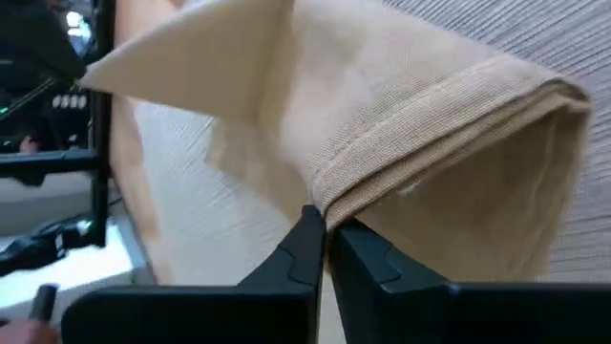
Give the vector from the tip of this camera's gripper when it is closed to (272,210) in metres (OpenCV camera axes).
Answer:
(-0.035, 0.011, 0.131)

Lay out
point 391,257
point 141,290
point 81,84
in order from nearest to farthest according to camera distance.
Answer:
point 141,290 < point 391,257 < point 81,84

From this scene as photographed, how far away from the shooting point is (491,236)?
0.122 meters

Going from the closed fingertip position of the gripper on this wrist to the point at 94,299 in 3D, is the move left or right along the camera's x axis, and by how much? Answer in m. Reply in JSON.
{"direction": "left", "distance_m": 0.033}

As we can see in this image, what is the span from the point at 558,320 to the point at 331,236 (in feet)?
0.192

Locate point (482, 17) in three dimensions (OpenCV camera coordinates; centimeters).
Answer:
(7.0, -6.1, 12.1)

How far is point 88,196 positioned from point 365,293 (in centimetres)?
91.7

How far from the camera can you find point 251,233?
0.267 meters

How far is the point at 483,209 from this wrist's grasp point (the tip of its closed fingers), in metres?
0.062

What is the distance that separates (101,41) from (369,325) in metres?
0.604

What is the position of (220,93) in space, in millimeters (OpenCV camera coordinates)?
(-50, -48, 186)

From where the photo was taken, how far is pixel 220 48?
171 mm

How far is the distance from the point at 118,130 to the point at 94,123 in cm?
7.3

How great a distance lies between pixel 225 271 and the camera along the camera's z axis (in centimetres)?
31.1

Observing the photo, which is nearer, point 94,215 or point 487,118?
point 487,118

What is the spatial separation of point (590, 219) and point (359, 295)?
9.3cm

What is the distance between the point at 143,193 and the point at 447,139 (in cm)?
50.8

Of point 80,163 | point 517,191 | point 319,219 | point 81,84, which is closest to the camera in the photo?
point 319,219

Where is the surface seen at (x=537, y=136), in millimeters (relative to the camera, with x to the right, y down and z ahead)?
(78, -12, 103)

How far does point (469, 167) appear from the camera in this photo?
0.118 metres

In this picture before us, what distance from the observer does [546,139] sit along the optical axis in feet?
0.334

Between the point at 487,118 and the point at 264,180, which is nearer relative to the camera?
the point at 487,118

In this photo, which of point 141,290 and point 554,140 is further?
point 554,140

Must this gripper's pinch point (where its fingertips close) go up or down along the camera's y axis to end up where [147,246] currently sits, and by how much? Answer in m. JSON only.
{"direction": "down", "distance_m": 0.104}

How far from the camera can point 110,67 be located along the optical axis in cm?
17.4

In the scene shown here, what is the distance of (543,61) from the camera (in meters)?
0.109

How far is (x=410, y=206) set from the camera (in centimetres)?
13.1
